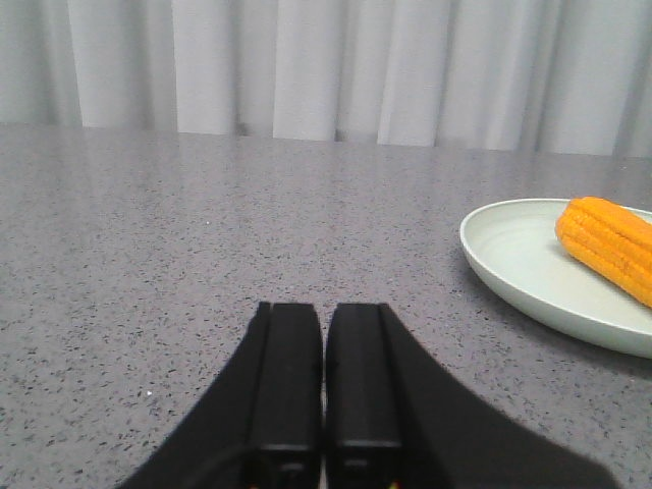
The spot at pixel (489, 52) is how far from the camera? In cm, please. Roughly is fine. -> I'd say 65 centimetres.
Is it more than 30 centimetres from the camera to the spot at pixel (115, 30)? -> Yes.
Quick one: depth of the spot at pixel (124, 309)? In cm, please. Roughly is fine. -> Maybe 29 centimetres.
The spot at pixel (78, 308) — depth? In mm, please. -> Its depth is about 287 millimetres.
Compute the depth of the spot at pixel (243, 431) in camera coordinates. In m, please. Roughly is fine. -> It's about 0.07 metres away.
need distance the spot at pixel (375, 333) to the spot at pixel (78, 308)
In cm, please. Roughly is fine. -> 24 centimetres or so.
